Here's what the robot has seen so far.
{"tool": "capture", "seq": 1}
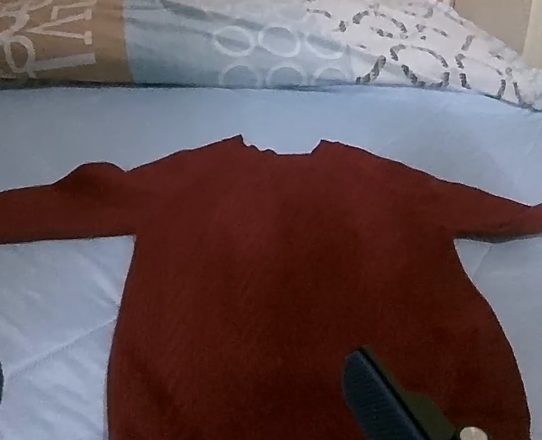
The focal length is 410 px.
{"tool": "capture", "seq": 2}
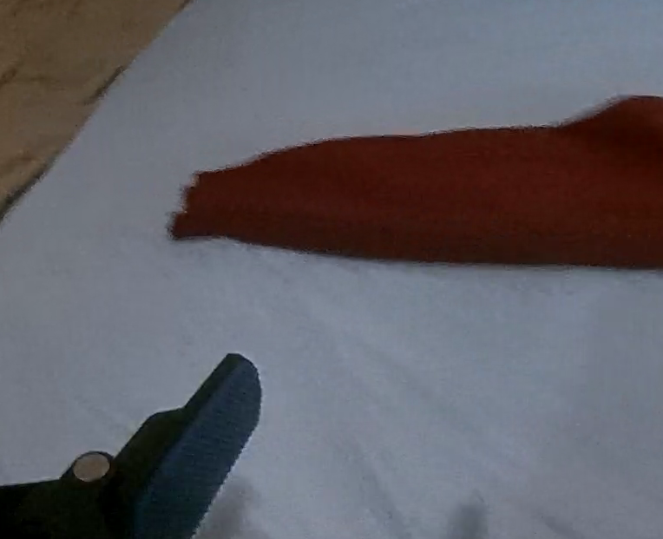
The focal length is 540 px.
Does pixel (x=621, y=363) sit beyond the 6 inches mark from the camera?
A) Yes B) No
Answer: A) Yes
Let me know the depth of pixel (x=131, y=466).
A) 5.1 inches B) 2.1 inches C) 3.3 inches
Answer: C) 3.3 inches
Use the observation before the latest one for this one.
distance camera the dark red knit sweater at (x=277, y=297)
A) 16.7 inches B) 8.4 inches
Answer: A) 16.7 inches
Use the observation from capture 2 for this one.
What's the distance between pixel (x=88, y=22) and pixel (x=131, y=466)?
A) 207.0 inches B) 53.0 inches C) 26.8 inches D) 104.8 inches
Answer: C) 26.8 inches
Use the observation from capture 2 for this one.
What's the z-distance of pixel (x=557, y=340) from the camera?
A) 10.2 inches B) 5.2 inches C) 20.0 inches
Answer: A) 10.2 inches
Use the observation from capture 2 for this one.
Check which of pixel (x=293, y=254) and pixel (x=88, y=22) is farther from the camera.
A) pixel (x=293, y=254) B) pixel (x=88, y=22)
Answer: B) pixel (x=88, y=22)
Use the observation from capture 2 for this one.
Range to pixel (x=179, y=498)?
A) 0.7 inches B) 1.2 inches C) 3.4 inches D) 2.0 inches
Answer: C) 3.4 inches
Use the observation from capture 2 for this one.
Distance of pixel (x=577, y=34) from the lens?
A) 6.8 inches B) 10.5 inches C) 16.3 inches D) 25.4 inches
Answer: C) 16.3 inches
